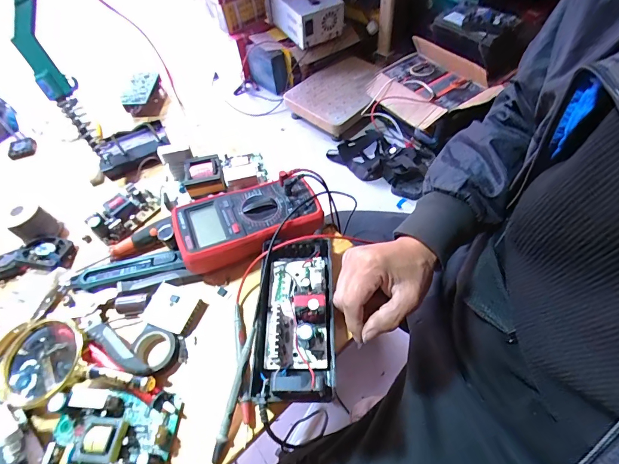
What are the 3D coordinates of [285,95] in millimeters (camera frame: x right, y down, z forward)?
(-97, -561, 1425)

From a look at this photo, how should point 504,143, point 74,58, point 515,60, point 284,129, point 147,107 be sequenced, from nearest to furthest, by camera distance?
point 504,143 → point 147,107 → point 74,58 → point 515,60 → point 284,129

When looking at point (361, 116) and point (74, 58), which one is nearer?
point (74, 58)

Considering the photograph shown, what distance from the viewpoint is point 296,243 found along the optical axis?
428mm

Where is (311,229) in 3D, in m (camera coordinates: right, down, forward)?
(0.003, -0.003, 0.450)

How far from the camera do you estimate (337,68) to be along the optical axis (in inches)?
58.01

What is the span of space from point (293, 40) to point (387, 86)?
499mm

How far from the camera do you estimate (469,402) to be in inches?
16.63

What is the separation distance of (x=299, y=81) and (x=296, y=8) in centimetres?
26.1

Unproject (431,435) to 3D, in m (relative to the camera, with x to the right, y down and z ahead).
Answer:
(0.146, 0.244, 0.417)

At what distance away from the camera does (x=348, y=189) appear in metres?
1.25

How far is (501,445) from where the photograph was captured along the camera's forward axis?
1.271 ft

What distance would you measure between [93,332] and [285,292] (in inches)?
8.56

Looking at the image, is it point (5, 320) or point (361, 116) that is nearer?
point (5, 320)

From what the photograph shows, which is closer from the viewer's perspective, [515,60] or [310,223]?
[310,223]

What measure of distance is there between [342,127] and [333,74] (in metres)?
0.30

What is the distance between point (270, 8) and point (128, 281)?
4.788 feet

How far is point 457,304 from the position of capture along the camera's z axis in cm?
46.4

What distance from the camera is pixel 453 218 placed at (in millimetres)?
397

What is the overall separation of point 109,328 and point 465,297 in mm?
430

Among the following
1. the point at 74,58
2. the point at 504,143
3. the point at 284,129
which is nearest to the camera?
the point at 504,143

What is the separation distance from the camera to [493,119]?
1.364 ft

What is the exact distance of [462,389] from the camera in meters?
0.43
